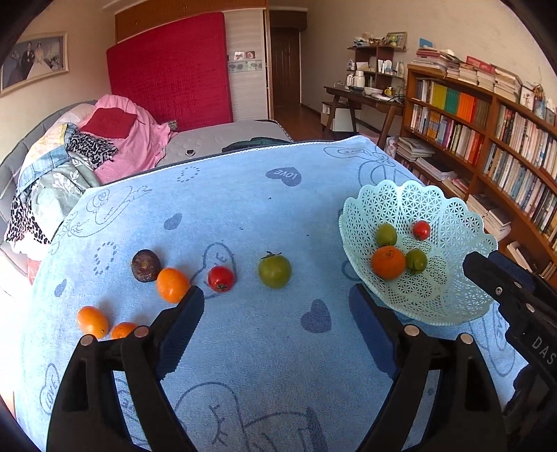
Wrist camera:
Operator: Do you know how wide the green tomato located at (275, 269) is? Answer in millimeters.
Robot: Around 34 mm
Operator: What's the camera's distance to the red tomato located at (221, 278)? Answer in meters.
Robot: Around 0.212 m
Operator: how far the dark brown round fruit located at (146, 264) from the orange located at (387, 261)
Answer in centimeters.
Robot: Around 27.7 cm
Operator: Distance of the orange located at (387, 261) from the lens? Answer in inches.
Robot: Around 8.0 in
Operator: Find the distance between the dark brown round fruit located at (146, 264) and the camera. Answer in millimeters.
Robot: Around 224 mm
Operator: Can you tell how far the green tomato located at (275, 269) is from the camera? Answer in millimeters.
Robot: Around 211 mm
